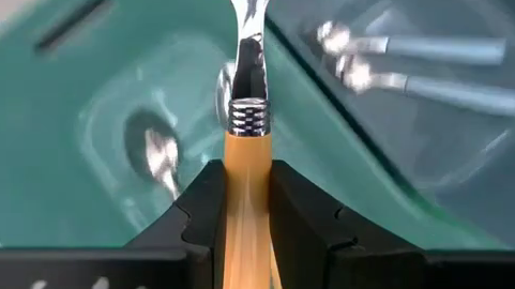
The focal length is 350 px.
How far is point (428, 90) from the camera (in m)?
0.27
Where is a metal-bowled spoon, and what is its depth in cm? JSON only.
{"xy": [151, 141], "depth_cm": 28.0}
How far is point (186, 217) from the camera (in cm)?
6.9
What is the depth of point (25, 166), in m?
0.21
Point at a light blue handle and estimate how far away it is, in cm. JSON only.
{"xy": [491, 101], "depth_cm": 26.4}
